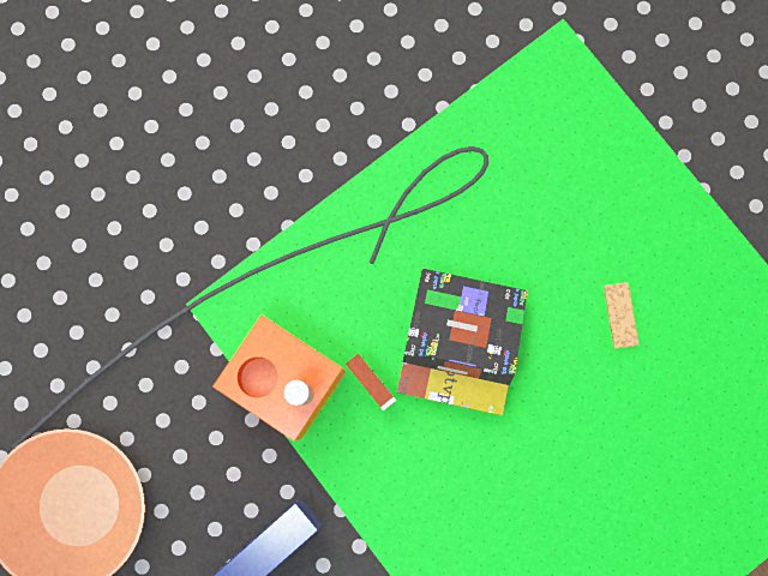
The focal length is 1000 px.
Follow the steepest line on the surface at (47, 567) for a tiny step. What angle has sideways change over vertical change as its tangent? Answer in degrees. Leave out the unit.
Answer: 36
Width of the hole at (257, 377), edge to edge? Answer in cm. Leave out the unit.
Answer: 3.4
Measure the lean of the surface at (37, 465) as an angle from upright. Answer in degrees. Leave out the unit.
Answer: 38
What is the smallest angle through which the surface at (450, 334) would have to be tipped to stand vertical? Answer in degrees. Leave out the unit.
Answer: 69
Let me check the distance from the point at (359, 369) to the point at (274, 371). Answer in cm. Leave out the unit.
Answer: 7.4
